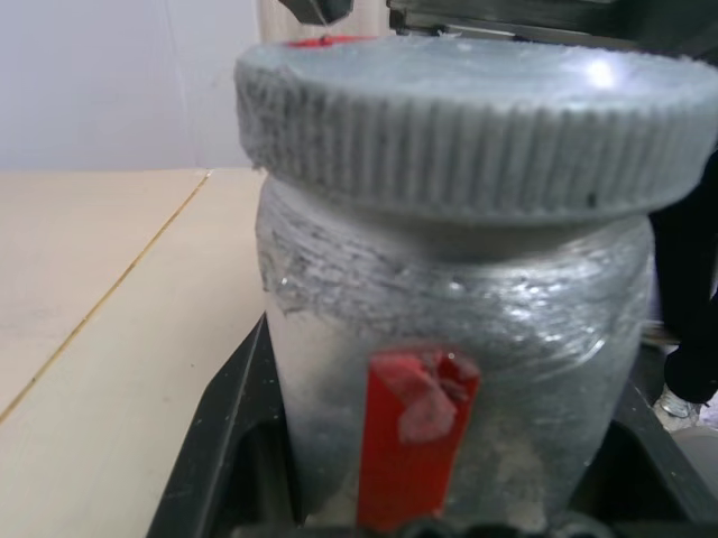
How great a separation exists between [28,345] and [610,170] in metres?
0.367

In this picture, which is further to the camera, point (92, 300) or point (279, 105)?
point (92, 300)

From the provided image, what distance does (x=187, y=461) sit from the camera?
0.055 m

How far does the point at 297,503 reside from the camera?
0.211 ft

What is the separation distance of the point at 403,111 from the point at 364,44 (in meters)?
0.027

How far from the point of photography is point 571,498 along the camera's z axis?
6.4 centimetres

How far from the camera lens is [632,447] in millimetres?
60

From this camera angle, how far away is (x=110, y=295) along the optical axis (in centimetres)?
35.5

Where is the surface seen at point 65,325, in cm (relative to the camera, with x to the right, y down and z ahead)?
(-21.6, 4.1, 32.1)

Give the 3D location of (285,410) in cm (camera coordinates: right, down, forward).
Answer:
(-1.0, 2.0, 6.1)

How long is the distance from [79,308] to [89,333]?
0.038 meters

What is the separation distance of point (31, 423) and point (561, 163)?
303 millimetres

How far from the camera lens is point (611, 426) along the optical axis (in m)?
0.062

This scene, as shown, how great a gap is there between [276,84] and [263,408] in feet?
0.139

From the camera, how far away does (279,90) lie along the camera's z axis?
0.175 feet

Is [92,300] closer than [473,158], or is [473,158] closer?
[473,158]

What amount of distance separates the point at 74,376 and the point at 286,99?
29.7 cm

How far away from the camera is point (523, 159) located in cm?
4.9

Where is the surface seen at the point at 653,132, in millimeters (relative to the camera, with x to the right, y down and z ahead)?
(33, -16, 49)

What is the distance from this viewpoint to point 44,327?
0.319m
